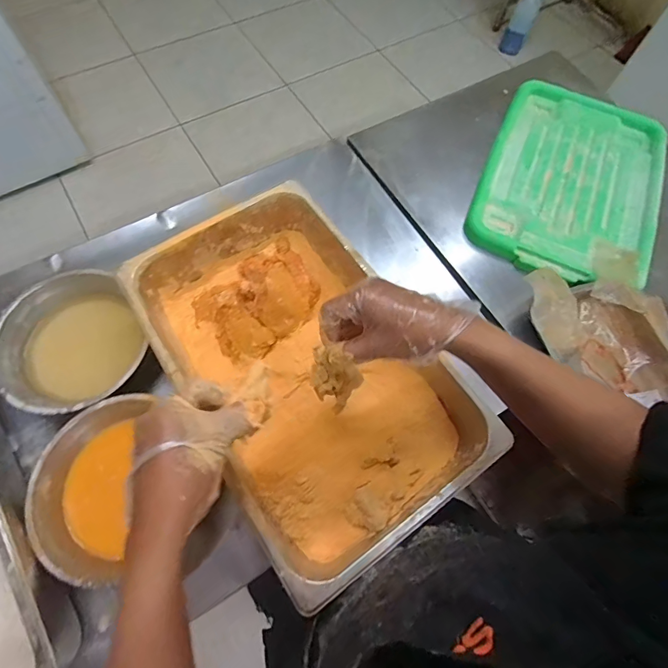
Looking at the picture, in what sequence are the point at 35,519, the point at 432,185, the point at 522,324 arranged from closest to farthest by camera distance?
1. the point at 35,519
2. the point at 522,324
3. the point at 432,185

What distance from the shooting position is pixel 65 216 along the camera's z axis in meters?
1.789

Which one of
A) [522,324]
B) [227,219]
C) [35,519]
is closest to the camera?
[35,519]

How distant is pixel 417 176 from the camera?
34.43 inches

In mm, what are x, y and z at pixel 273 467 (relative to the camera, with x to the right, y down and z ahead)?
(-85, 182, 601)

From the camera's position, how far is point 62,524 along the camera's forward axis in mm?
584

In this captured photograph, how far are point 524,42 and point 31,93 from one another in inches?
90.59

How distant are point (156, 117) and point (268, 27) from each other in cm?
74.5

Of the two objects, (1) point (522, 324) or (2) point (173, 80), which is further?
(2) point (173, 80)

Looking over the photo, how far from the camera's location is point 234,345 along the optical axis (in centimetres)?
69.0

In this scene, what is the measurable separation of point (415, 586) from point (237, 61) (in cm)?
251.3

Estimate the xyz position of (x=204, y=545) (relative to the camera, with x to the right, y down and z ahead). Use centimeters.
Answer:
(-19.9, 32.0, 67.1)

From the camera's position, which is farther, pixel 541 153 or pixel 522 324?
pixel 541 153

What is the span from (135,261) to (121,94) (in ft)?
6.620

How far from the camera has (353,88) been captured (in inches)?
83.15

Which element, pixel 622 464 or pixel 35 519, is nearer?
pixel 622 464

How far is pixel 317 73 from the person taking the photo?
6.767ft

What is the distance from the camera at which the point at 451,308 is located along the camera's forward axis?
401 mm

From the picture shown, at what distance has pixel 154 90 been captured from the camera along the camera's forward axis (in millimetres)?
2041

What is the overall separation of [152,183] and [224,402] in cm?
181.0

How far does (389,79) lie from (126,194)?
141.7cm

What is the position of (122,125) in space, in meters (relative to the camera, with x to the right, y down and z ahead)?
(-1.021, -1.010, 1.946)

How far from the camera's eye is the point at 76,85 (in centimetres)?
212.0
